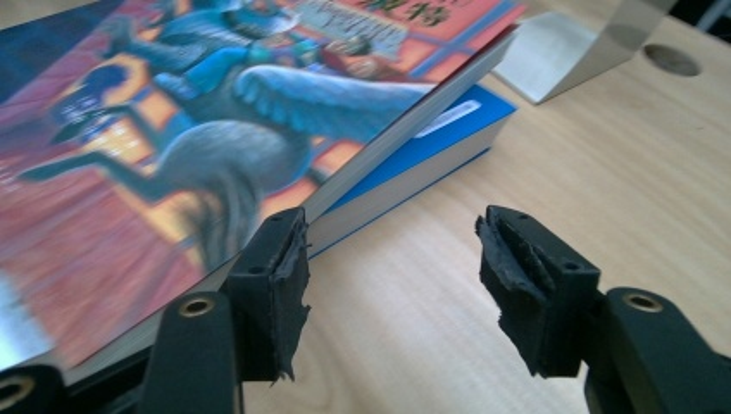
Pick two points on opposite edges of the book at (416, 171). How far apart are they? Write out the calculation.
Actual size ≈ 12.7 cm
Opposite edges: (318, 254), (503, 99)
Apparent size = √((503 - 318)² + (254 - 99)²) = 241 px
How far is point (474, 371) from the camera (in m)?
0.152
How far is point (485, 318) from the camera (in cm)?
16.6
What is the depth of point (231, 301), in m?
0.069
